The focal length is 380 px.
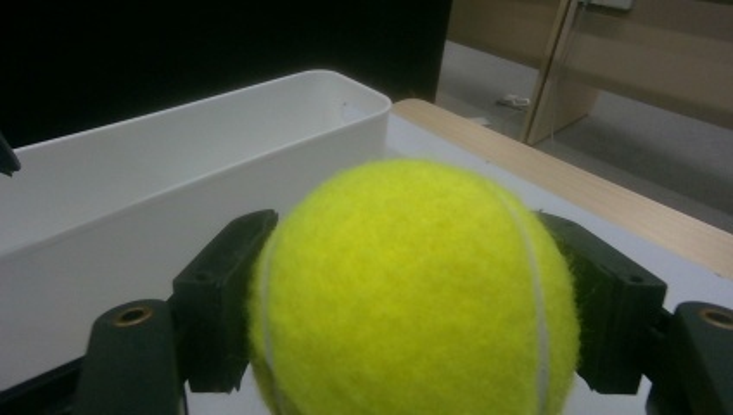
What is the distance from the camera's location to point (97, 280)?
0.188 metres

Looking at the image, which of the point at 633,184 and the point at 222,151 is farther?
the point at 633,184

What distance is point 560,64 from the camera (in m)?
1.439

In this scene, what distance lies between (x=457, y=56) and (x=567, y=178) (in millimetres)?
2410

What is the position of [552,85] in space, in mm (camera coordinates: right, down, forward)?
(745, -485, 1493)

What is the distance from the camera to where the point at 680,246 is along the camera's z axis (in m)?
0.322

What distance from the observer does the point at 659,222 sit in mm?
347

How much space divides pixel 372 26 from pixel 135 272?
105.1 centimetres

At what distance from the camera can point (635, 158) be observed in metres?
1.637

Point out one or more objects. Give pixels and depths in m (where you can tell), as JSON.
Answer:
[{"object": "ball", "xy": [414, 293], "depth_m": 0.052}, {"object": "bin", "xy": [199, 173]}]

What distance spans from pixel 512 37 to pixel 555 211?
144.6 centimetres

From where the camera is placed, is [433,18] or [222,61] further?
[433,18]

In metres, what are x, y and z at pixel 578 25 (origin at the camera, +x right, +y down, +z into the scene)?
(0.759, -0.651, 1.333)

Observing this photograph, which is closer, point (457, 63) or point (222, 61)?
point (222, 61)

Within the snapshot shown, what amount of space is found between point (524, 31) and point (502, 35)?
0.097 meters

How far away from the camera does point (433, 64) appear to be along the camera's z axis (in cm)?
127.3

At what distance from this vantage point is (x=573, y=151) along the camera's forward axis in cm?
166.4

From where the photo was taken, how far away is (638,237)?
0.994 ft
